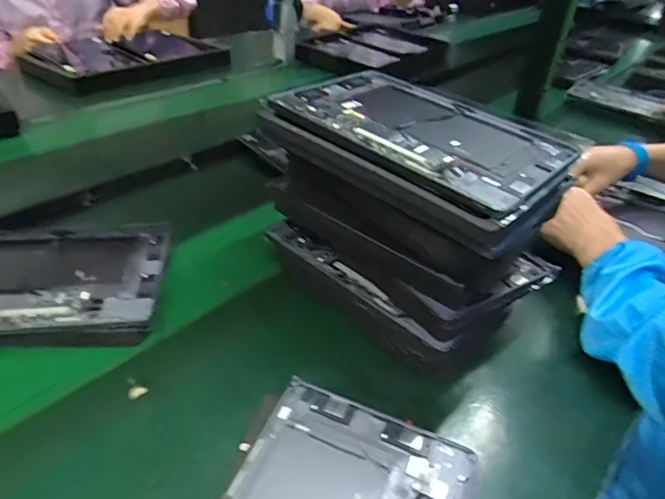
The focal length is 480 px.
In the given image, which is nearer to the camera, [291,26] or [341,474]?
[341,474]

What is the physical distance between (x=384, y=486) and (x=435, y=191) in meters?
0.231

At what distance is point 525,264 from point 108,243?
48.8 cm

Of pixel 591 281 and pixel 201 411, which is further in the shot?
pixel 591 281

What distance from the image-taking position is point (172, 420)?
0.419 meters

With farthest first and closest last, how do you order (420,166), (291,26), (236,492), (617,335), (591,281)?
(291,26), (591,281), (617,335), (420,166), (236,492)

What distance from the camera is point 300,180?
0.489 meters

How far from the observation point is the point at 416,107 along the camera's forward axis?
19.61 inches

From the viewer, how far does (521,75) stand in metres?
1.071

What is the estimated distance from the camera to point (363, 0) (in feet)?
5.019

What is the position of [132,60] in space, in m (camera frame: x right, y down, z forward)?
(-0.490, -0.462, 1.164)

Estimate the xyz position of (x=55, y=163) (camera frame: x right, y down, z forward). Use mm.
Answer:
(-625, -194, 1072)

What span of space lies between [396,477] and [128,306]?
1.027 feet

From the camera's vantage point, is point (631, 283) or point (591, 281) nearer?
point (631, 283)

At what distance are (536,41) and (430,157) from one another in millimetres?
707

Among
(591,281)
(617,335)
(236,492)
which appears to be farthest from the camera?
(591,281)

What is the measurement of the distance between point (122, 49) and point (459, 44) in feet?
2.786

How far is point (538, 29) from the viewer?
2.995 ft

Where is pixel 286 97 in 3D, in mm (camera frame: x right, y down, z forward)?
(-46, -152, 474)

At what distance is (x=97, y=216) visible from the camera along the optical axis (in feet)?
2.342

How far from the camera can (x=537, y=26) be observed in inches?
35.85

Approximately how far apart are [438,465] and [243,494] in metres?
0.154

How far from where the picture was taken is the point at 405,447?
0.393 m
